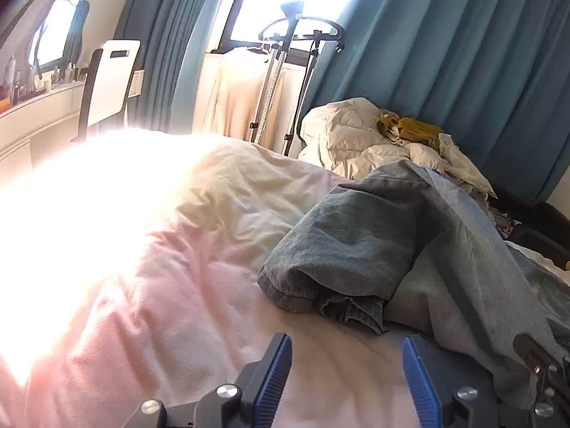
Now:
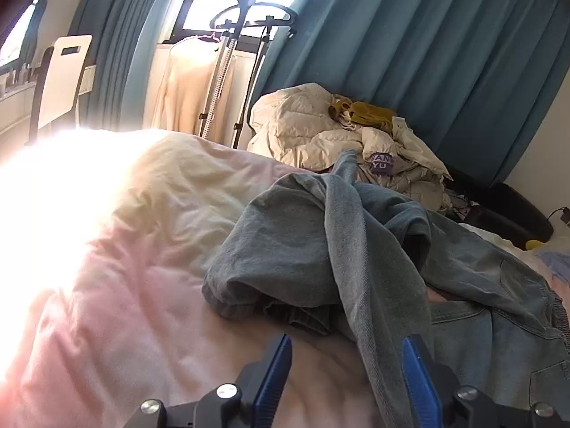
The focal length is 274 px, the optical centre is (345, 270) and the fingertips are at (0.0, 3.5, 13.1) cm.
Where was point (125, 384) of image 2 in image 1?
[184, 366]
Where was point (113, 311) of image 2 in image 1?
[176, 298]
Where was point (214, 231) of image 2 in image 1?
[275, 234]
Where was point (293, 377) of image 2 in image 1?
[345, 373]
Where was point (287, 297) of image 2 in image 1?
[343, 287]
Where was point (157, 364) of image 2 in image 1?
[217, 351]
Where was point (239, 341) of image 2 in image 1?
[297, 336]
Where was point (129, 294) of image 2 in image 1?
[191, 284]
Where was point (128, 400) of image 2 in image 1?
[185, 381]
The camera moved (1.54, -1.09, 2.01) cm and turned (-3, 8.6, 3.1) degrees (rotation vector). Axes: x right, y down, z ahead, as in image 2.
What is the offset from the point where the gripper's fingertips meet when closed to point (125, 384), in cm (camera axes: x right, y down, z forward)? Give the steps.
Match in image 1: (184, 366)
Lens distortion: too large to triangulate
Depth ≈ 13.9 cm
Right of the camera ≈ -16.1 cm
Down from the camera ≈ 8.4 cm
Offset = (right, down, depth) - fingertips = (-16.1, 8.4, 13.9) - (0.0, 3.5, 13.1) = (-16.1, 4.9, 0.8) cm
Is that point where the fingertips would close? no
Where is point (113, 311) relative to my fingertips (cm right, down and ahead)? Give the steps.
Match in image 1: (176, 298)
Lens distortion: too large to triangulate
Depth ≈ 16.6 cm
Right of the camera ≈ -19.5 cm
Down from the camera ≈ 3.4 cm
Offset = (right, down, depth) - fingertips = (-19.5, 3.4, 16.6) - (0.0, 3.5, 13.1) = (-19.5, -0.1, 3.5) cm
Is that point where the fingertips would close? no
